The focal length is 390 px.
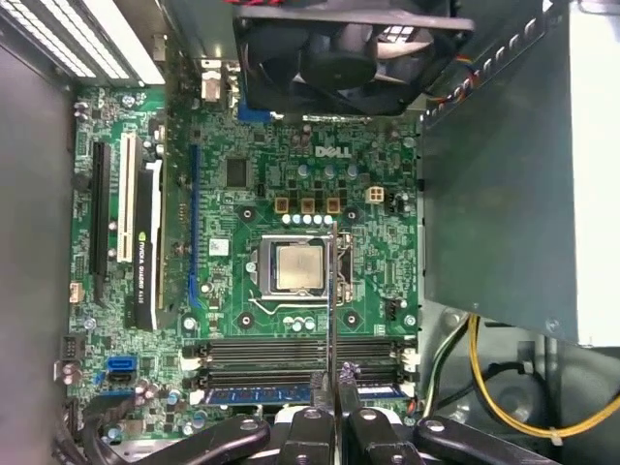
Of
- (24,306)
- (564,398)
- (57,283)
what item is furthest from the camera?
(564,398)

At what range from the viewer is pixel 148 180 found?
200 mm

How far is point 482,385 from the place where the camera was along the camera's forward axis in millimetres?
245

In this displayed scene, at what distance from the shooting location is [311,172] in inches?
11.02

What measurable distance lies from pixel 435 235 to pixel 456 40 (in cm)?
15.0

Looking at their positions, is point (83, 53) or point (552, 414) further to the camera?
point (552, 414)

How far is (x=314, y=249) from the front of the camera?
0.271 m

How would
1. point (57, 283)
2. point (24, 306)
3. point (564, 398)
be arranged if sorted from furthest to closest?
point (564, 398) > point (57, 283) > point (24, 306)

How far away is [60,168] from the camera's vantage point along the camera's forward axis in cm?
25.1

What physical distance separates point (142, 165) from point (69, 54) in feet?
0.301

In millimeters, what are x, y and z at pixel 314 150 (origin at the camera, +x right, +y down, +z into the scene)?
(4, -64, 281)

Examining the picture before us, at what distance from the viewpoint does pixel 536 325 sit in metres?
0.167

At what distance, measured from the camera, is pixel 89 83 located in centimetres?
26.4

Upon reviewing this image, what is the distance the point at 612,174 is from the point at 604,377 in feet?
0.545

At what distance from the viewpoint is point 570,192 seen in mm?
148

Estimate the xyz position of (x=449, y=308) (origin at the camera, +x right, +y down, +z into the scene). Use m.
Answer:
(0.109, 0.054, 0.295)

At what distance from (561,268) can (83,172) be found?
0.933 feet

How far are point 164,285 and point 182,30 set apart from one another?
5.37 inches

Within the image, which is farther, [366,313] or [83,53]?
[366,313]

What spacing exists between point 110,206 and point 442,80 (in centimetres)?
23.4

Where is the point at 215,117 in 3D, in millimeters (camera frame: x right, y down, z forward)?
(-67, -86, 275)

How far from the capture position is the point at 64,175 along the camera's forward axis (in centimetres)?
25.6
